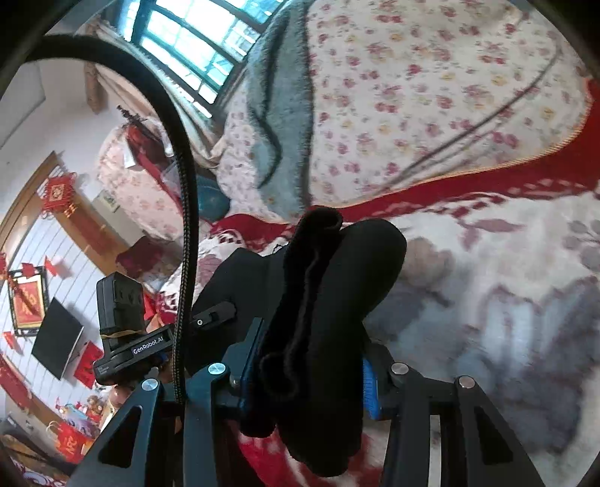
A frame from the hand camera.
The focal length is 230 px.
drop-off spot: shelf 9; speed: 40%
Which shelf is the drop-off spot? Shelf 9
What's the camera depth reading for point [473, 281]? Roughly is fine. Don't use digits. Fifteen centimetres.
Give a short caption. Gripper holding black fabric over a bed
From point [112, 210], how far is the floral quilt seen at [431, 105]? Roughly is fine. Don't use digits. Two hundred thirty-seven centimetres.
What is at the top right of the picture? It is a pale quilt with a pink and red floral print.
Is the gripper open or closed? Partly open, around dark fabric
